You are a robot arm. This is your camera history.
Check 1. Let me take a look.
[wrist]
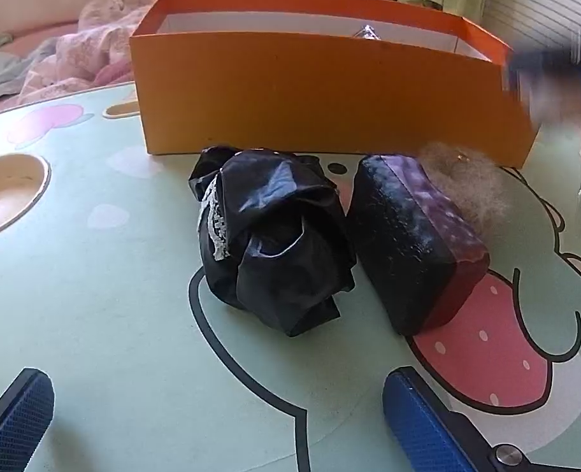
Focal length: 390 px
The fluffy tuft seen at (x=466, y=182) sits 15.6cm from the camera.
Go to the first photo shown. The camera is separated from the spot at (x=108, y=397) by 10.3cm.
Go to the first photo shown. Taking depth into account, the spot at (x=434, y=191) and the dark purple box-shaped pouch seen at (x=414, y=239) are 2.6cm apart.
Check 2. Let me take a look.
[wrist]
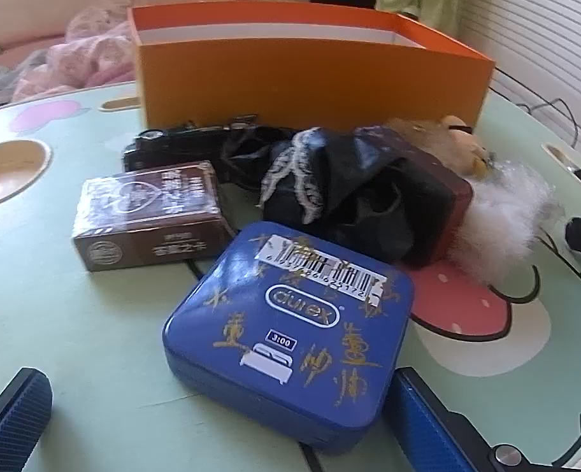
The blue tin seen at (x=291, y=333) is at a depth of 10.5cm.
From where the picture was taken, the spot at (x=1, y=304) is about 11.8cm away.
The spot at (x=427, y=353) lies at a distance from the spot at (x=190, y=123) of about 15.0cm.
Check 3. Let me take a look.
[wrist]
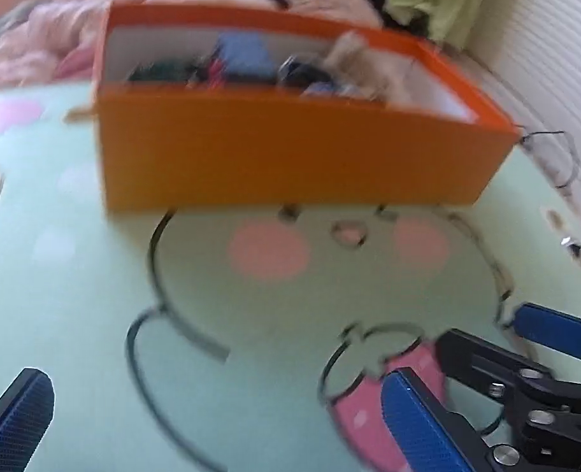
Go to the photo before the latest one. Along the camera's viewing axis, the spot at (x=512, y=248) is 14.1cm out.
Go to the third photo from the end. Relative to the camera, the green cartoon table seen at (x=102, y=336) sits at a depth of 11.7cm.
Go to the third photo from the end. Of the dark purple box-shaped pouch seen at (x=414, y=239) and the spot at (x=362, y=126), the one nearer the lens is the dark purple box-shaped pouch seen at (x=414, y=239).
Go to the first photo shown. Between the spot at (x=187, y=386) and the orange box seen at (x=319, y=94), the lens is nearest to the spot at (x=187, y=386).
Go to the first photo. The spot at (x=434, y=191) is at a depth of 13.1cm.
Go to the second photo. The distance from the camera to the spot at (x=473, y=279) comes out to 16.2cm.
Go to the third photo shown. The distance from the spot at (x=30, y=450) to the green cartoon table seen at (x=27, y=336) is 5.8cm.
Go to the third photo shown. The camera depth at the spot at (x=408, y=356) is 16.2cm.
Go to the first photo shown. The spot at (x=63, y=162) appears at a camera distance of 18.9cm.
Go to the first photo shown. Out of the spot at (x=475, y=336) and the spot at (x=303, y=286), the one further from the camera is the spot at (x=475, y=336).
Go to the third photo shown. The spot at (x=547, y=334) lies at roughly 16.7cm from the camera.
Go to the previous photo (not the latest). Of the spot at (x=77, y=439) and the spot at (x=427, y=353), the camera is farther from the spot at (x=427, y=353).
